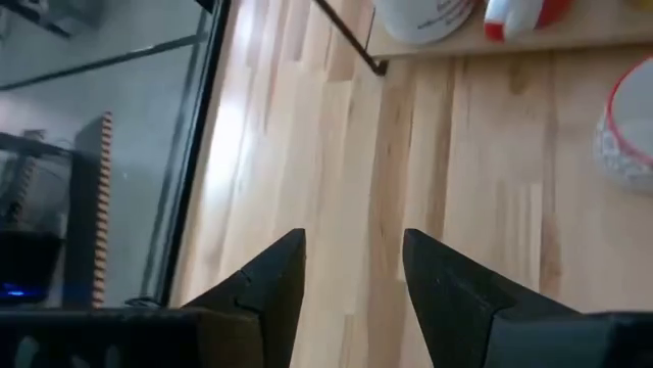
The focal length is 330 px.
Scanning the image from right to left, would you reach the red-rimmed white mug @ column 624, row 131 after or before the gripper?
before
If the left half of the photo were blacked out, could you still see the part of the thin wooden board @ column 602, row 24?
yes
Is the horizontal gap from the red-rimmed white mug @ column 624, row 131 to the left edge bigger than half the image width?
yes
